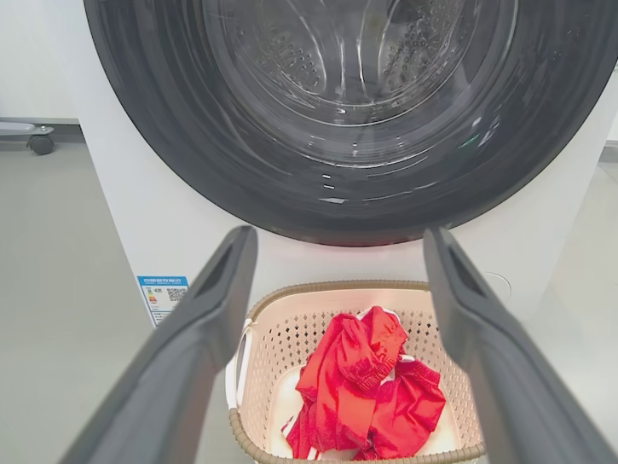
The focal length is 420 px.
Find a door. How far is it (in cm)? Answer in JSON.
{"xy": [358, 42], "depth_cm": 42.8}
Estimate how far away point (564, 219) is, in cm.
51.8
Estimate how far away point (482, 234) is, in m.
0.523
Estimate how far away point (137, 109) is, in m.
0.385
